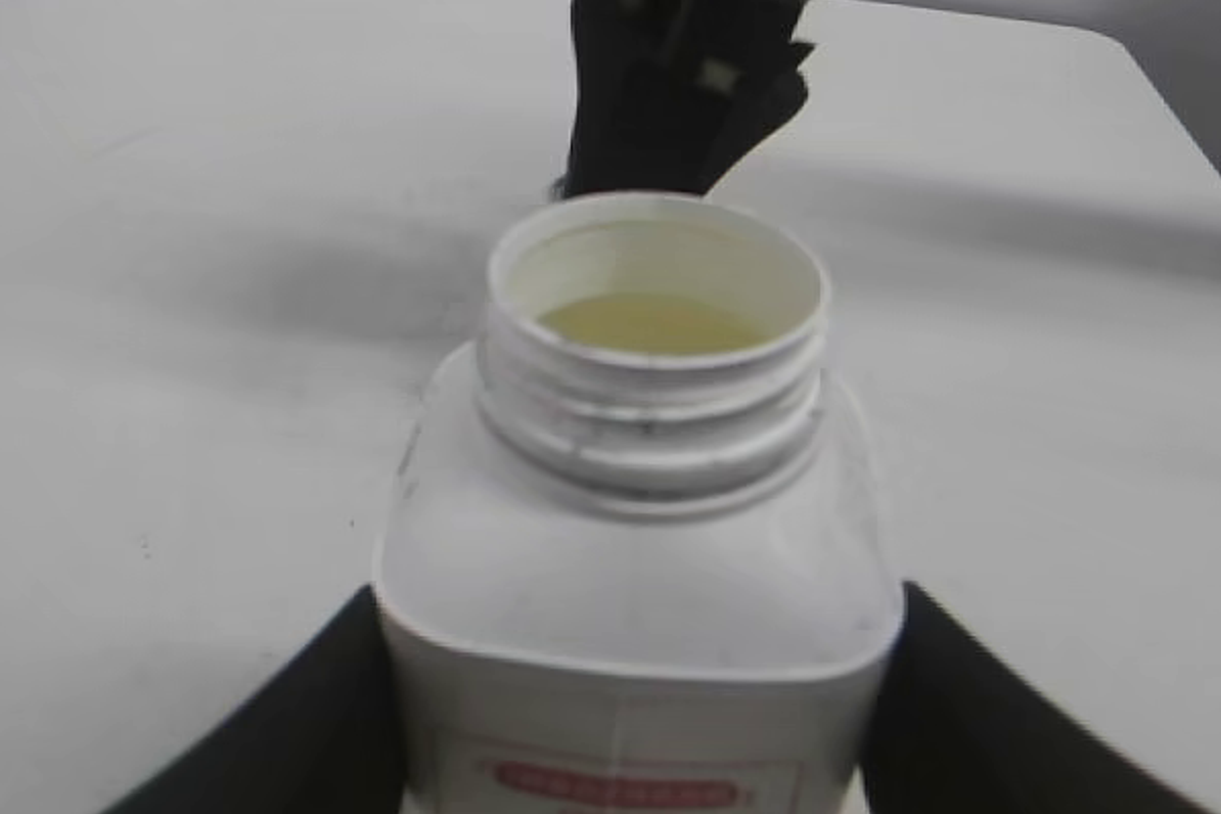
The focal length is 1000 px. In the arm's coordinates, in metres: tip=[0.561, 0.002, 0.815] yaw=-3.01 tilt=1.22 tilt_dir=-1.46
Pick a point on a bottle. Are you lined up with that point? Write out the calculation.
Bottle: pixel (637, 585)
Going straight down, the gripper lands at: (638, 664)
Gap right in the picture ≈ -0.002 m
Gap up in the picture ≈ -0.009 m, ignoring height (the point only appears above the landing spot because of the viewpoint)
Picture right, in the arm's axes = (cos(yaw), sin(yaw)) = (cos(-3.01), sin(-3.01)) = (-0.991, -0.131)
Picture up, in the arm's axes = (-sin(yaw), cos(yaw)) = (0.131, -0.991)
Move = gap right × picture right + gap up × picture up = -0.002 × (-0.991, -0.131) + (-0.009) × (0.131, -0.991) = (0.001, 0.009) m
Target = tip + move = (0.561, 0.002) + (0.001, 0.009) = (0.562, 0.011) m
Length of the move = √(0.001² + 0.009²) = 0.009 m
Lined up (within 0.02 m)? 0.009 < 0.02, so yes
